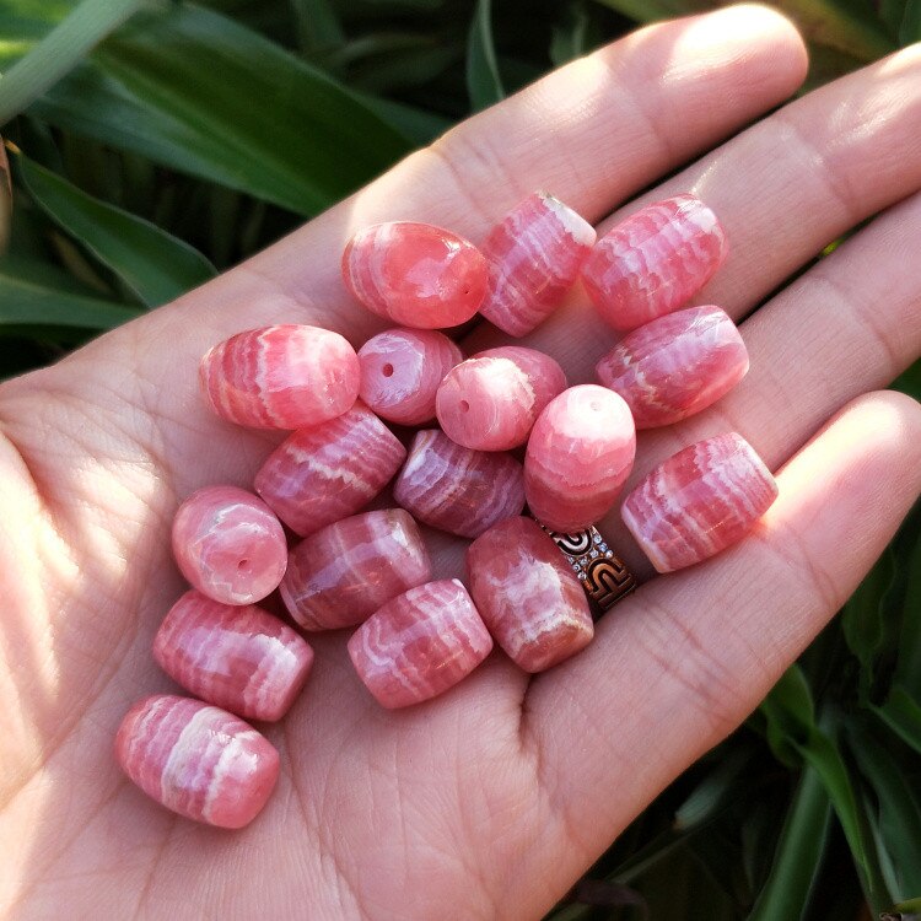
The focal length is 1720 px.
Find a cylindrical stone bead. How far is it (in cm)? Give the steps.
Position in the image: (197, 759)
Edge pixels: (122, 722), (269, 795)
Apparent size = √((269 − 122)² + (795 − 722)²) = 164 px
Actual size ≈ 1.9 cm
Distance = focal length × actual size / apparent size = 1720 × 1.9 / 164 = 19.9 cm
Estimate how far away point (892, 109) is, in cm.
22.2
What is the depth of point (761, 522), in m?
0.207
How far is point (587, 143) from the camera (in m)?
0.231
